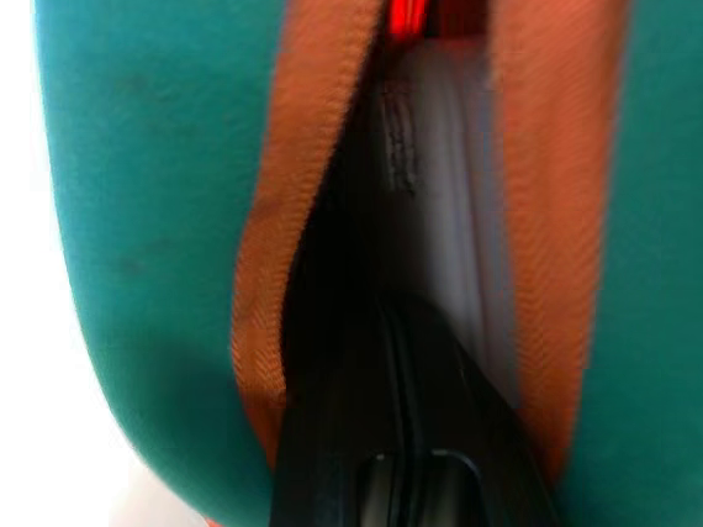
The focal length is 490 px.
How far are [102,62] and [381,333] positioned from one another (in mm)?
51

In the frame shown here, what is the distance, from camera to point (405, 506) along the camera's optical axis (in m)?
0.06

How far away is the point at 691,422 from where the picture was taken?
0.208 feet

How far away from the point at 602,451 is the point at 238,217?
0.06m

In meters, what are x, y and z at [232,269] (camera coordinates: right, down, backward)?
(-0.016, 0.001, -0.066)

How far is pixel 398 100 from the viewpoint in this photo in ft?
0.24

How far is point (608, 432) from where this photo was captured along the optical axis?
0.07m

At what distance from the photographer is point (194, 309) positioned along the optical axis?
0.07 m

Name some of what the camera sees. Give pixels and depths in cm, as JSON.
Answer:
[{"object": "box", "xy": [438, 209], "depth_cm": 7.5}]

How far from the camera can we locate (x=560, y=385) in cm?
6.4

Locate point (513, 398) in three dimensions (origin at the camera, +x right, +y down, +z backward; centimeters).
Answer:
(2.5, 2.0, -7.3)

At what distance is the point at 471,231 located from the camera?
0.247ft

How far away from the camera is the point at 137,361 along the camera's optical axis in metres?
0.07

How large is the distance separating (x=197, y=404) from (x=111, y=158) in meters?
0.04

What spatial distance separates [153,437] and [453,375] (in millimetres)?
48
